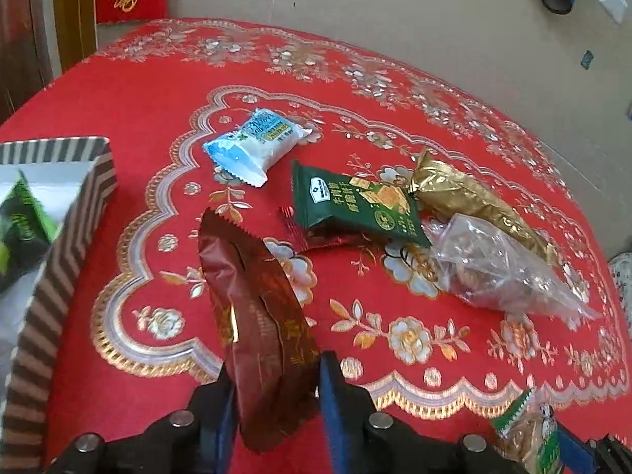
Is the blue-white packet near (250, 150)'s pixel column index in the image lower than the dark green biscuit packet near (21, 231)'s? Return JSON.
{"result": "no"}
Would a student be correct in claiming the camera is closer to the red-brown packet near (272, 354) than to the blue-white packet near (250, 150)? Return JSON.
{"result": "yes"}
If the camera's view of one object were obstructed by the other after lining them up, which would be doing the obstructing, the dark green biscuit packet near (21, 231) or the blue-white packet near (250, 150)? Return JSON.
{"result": "the dark green biscuit packet"}
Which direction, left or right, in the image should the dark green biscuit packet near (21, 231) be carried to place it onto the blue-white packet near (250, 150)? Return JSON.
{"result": "right"}
